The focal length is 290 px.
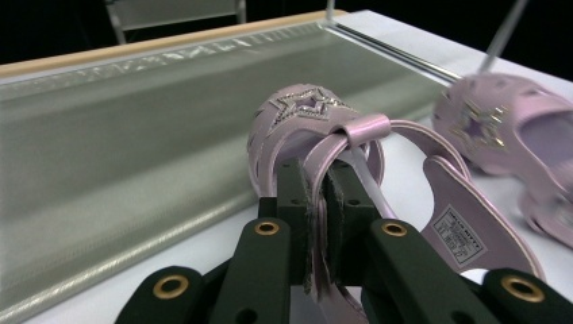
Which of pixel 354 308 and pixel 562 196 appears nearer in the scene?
pixel 354 308

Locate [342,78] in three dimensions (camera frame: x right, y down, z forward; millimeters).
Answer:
(66, -98, 346)

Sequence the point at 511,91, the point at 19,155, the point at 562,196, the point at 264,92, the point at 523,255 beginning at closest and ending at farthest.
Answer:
1. the point at 523,255
2. the point at 562,196
3. the point at 511,91
4. the point at 19,155
5. the point at 264,92

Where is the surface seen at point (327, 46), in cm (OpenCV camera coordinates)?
(5.8, -16.3, 41.1)

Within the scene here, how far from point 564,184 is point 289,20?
485mm

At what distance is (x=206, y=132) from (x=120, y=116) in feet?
0.281

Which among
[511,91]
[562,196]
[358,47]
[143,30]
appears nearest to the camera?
[562,196]

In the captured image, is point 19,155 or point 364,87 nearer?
point 19,155

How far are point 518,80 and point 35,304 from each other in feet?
1.094

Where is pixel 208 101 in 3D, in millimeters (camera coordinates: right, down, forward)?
(-79, -61, 297)

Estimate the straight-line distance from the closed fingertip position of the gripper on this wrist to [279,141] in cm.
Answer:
2.4

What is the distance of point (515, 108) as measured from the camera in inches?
7.85

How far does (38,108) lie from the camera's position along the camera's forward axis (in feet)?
0.908

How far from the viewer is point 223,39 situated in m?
0.402

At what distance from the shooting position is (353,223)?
0.071 metres

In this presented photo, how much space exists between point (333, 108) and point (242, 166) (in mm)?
109

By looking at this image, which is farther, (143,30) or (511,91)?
(143,30)

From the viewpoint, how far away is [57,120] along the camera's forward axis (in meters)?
0.264

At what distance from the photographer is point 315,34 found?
1.446 ft

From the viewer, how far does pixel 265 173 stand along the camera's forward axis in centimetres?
13.0

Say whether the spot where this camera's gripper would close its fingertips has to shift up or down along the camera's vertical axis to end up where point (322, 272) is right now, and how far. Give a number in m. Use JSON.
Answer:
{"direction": "down", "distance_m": 0.023}

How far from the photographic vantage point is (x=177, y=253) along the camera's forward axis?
179mm

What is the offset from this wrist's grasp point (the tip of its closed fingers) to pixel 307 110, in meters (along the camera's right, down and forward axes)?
(0.001, -0.033, 0.030)

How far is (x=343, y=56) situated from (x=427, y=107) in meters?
0.143

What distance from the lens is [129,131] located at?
0.847 ft

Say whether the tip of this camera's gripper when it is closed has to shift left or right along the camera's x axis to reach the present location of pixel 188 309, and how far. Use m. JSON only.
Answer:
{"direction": "left", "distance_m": 0.026}

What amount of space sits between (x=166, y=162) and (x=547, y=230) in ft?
0.899
